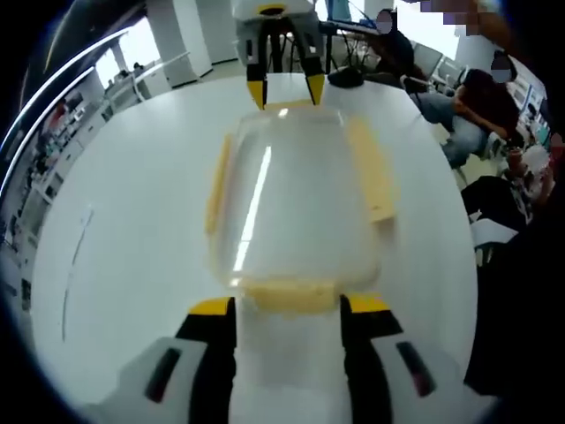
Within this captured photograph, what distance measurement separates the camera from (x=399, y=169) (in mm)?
189

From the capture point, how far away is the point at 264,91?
0.635 ft

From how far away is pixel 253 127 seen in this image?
24.0 centimetres

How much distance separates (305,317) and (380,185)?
0.476 feet

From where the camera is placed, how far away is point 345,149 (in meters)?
0.21

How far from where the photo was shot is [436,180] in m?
0.18

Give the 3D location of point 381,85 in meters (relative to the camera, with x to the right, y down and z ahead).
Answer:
(0.235, -0.310, 0.333)

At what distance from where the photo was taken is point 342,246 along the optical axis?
0.15 meters

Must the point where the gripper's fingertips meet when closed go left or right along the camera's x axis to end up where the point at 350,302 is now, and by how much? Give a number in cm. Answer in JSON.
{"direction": "right", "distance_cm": 3.9}

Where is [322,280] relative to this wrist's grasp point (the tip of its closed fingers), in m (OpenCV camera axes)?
(0.031, 0.002, 0.010)

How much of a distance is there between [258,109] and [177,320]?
0.31 metres

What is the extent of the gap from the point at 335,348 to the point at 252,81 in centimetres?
27.7

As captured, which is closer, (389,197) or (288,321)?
(288,321)

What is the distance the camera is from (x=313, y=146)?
0.21m

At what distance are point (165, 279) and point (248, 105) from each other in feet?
0.96

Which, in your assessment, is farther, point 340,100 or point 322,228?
point 340,100

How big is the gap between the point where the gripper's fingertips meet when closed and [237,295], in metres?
0.04

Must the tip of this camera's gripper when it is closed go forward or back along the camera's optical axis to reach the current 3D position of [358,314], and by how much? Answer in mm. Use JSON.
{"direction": "back", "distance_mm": 46}

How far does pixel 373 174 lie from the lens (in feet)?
0.60

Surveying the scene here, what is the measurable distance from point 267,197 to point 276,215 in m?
0.02

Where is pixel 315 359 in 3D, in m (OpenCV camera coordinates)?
(0.022, 0.109, 0.103)

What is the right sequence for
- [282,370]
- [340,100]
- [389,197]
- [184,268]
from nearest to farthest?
[282,370], [184,268], [389,197], [340,100]

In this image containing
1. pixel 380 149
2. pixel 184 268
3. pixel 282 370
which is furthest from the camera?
pixel 380 149

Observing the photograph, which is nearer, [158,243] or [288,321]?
[288,321]

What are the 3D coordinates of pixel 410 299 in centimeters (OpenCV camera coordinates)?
(10.4, 7.4, 11.8)

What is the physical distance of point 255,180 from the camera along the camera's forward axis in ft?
0.62

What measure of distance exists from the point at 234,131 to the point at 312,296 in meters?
0.23
